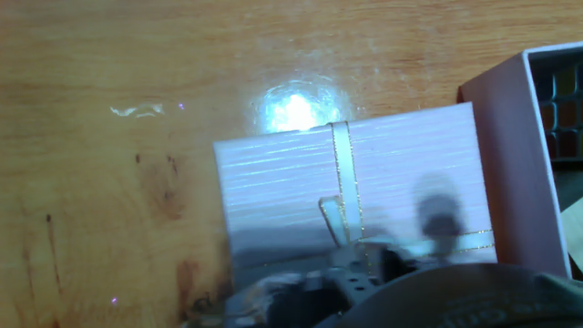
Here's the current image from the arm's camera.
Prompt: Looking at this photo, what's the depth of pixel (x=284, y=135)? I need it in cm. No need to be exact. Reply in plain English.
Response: Looking through the camera, pixel (x=284, y=135) is about 23 centimetres away.

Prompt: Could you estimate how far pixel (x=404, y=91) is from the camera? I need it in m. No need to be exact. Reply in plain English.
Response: The estimated depth of pixel (x=404, y=91) from the camera is 0.27 metres.

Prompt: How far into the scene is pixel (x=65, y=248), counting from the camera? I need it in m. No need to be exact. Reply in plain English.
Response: In camera coordinates, pixel (x=65, y=248) has a depth of 0.26 metres.

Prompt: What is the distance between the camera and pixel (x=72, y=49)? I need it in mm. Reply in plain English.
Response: The range from the camera to pixel (x=72, y=49) is 261 millimetres.

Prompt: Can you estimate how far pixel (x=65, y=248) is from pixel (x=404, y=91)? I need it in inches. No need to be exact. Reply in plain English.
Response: Going straight from pixel (x=404, y=91) to pixel (x=65, y=248) covers 9 inches.

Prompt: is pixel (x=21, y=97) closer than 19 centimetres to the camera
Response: no

